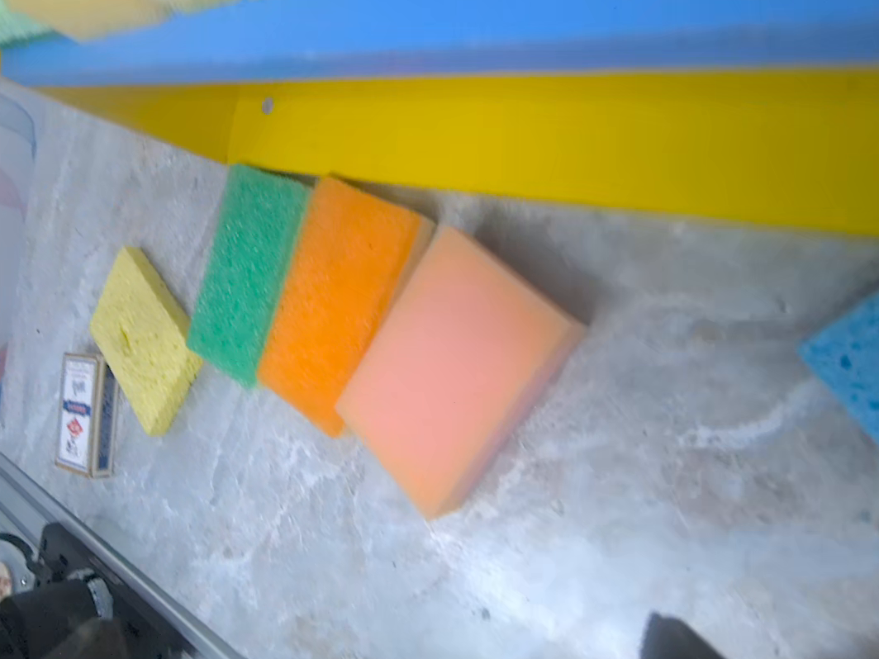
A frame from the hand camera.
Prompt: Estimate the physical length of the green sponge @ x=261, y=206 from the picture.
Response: 11.4 cm

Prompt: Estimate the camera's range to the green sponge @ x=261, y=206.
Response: 33.0 cm

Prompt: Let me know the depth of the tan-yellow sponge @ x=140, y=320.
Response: 40.5 cm

